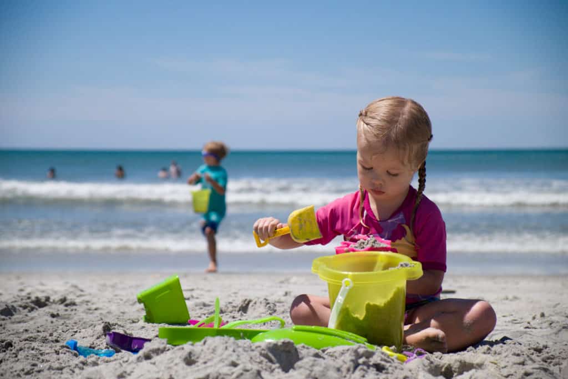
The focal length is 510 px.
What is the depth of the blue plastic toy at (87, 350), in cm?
239.3
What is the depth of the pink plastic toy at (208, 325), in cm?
290.8
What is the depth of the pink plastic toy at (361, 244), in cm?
243.6
